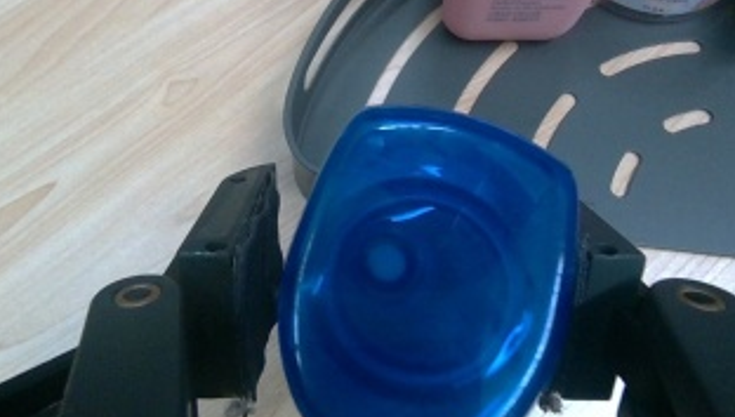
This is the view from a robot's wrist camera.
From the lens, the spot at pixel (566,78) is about 26.0 cm away.
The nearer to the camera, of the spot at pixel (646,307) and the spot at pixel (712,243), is the spot at pixel (646,307).
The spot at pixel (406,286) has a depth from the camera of 7.5 cm.
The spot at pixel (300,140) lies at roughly 24.0 cm from the camera.
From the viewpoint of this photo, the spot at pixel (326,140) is 24.3 cm away.
